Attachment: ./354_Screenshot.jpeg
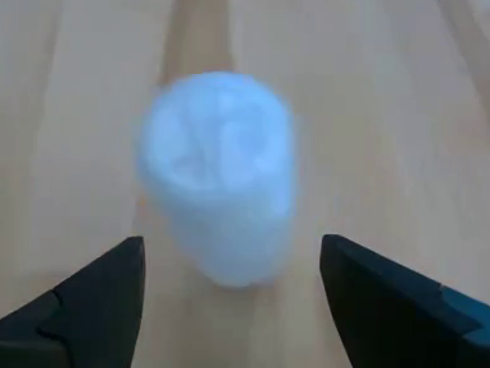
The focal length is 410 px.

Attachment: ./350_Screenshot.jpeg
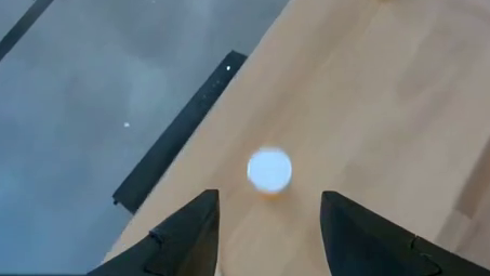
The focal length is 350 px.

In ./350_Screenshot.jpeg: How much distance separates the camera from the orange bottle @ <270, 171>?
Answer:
21.1 cm.
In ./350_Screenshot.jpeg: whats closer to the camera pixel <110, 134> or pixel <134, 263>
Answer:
Pixel <134, 263>.
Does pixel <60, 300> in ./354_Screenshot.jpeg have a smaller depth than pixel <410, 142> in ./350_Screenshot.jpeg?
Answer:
Yep.
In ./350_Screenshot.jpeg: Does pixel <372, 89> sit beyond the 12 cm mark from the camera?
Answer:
Yep.
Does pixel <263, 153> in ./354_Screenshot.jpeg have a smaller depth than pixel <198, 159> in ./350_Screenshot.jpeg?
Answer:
Yep.
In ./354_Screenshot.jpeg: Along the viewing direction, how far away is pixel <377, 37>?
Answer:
16.6 cm.
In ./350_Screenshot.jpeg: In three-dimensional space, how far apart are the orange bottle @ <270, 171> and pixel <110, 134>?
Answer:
132.2 cm.
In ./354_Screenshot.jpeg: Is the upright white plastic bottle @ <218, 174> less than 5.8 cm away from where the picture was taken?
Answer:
Nope.
